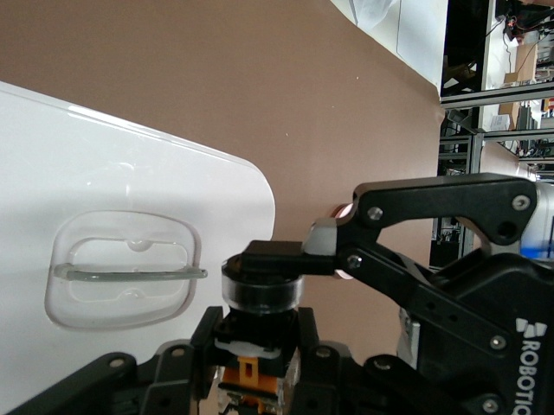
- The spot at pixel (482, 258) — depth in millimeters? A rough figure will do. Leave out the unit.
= 122
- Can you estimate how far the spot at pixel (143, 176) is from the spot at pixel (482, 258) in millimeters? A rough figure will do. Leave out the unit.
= 242
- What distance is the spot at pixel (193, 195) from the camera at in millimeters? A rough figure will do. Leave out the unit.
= 308
